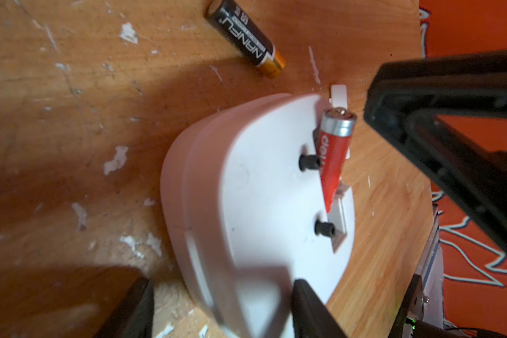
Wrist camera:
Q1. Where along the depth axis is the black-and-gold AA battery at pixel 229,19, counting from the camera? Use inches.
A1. 4.4 in, roughly.

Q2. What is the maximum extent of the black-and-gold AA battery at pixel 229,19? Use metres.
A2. It measures roughly 0.050 m.

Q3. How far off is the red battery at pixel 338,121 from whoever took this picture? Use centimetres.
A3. The depth is 10.2 cm.

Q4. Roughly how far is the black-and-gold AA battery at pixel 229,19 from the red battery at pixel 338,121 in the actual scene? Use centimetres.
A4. It comes to 6.4 cm.

